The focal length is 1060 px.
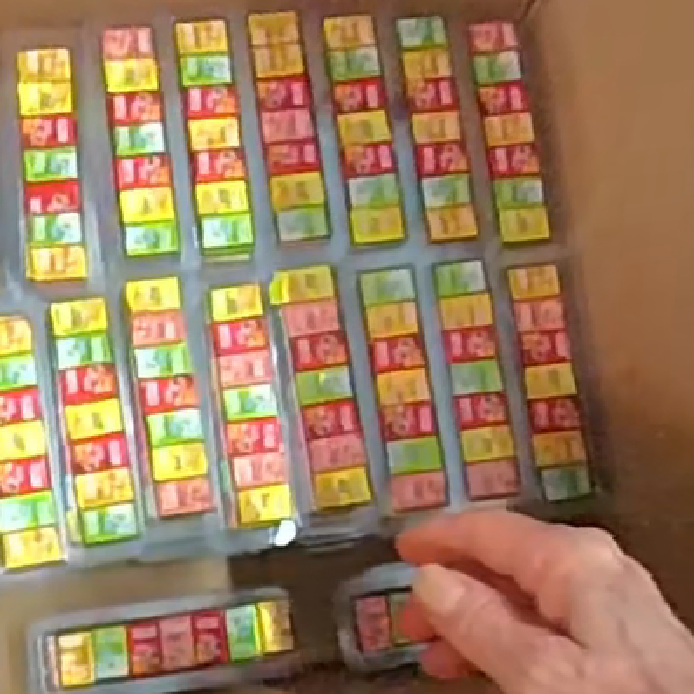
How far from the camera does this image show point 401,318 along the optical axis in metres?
0.528

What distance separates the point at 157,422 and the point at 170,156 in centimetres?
13.8

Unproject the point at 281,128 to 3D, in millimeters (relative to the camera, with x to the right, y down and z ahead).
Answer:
(-34, -113, 542)

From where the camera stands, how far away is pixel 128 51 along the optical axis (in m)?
0.546

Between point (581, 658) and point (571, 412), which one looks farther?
point (571, 412)

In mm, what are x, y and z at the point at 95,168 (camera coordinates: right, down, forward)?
(-133, -95, 557)

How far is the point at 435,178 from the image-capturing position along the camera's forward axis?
0.550 metres

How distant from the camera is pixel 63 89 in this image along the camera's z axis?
1.775ft

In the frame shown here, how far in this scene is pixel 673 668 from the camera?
26.8 centimetres

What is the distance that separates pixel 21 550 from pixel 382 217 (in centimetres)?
24.3

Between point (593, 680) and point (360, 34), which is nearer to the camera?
point (593, 680)

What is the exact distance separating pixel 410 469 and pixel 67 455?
169 millimetres

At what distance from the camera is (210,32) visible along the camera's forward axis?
0.553 m

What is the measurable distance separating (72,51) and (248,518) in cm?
25.8

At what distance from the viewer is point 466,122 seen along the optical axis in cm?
55.3

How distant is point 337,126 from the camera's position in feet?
1.798

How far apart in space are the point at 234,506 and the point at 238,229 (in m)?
0.141

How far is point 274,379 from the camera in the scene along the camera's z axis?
1.737ft

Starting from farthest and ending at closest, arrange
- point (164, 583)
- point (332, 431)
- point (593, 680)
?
1. point (164, 583)
2. point (332, 431)
3. point (593, 680)

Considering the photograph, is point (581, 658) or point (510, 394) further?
point (510, 394)

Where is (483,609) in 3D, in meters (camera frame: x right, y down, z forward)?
(0.040, 0.077, 0.311)

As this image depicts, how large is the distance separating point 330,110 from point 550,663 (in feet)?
1.128

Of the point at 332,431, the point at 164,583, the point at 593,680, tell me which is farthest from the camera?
the point at 164,583
